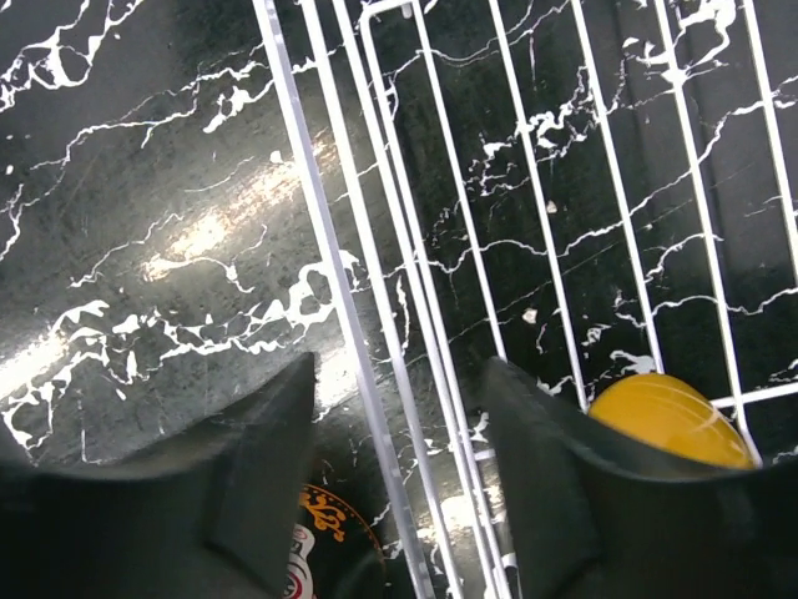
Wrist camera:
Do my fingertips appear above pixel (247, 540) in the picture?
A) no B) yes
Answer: B
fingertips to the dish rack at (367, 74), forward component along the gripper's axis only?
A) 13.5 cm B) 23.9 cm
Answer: A
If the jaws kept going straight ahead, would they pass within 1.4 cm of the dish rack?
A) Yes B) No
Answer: B
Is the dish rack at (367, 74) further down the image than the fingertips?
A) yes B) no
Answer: B
